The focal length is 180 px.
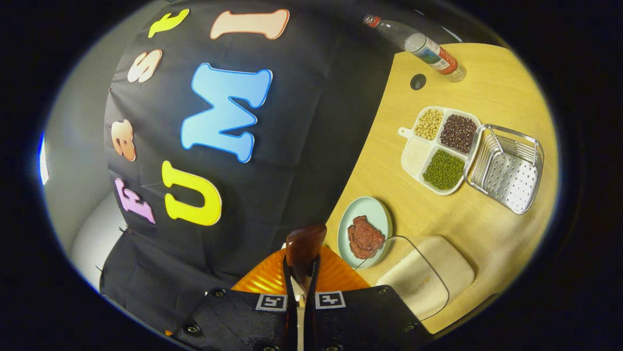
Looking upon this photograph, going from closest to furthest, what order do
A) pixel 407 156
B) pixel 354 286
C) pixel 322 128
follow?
1. pixel 354 286
2. pixel 407 156
3. pixel 322 128

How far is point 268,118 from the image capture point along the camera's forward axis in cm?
52.1

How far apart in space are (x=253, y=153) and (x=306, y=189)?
242 mm

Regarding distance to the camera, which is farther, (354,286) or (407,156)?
(407,156)

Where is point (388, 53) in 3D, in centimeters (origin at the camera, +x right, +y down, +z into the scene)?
(28.6, -48.4, 42.3)

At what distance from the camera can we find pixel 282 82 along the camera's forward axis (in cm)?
46.9

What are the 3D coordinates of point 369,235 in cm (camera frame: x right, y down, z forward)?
(13.9, 16.1, 37.5)

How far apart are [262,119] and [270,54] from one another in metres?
0.257

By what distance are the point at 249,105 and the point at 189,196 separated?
497 millimetres

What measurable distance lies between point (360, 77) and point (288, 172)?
0.448 metres

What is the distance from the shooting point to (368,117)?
536mm

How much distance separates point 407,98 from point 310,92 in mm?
292

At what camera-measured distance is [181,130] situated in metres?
0.498

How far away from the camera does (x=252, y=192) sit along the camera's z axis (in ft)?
2.070

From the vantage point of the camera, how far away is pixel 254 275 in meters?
0.084

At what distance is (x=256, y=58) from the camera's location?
41.9cm

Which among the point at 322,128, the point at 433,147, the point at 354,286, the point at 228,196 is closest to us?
the point at 354,286

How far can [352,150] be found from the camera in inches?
23.21

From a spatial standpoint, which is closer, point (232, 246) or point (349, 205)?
point (349, 205)

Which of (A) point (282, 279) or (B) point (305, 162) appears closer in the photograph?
(A) point (282, 279)

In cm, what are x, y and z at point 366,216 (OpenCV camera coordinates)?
(14.1, 11.9, 42.0)

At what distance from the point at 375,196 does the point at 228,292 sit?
1.372 feet

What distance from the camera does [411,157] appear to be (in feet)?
1.036
